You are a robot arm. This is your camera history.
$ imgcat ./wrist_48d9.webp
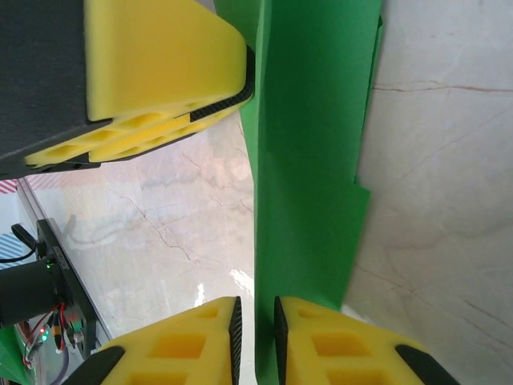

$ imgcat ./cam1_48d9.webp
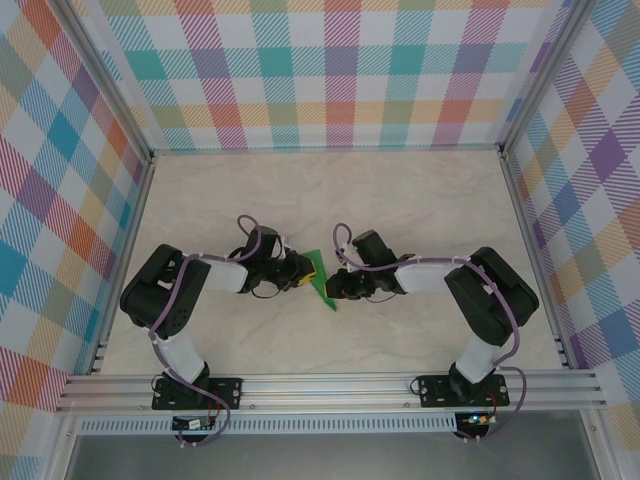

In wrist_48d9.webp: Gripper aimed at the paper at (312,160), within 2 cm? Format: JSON {"result": false}
